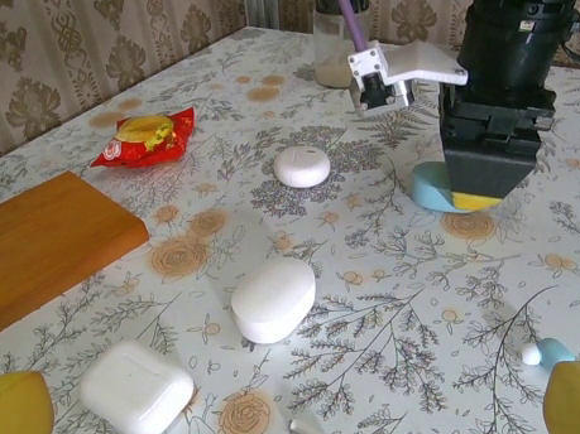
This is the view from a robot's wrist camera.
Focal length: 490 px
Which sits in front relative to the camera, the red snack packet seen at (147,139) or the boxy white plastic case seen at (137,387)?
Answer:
The boxy white plastic case.
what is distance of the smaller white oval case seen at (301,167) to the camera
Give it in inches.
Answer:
About 16.4 in.
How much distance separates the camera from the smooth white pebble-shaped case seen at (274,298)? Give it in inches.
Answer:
About 11.5 in.
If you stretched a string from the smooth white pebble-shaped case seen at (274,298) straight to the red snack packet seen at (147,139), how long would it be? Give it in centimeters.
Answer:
About 24.0 cm.
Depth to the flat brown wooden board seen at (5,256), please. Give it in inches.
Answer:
About 13.9 in.
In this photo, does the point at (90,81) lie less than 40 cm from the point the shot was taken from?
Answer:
No.
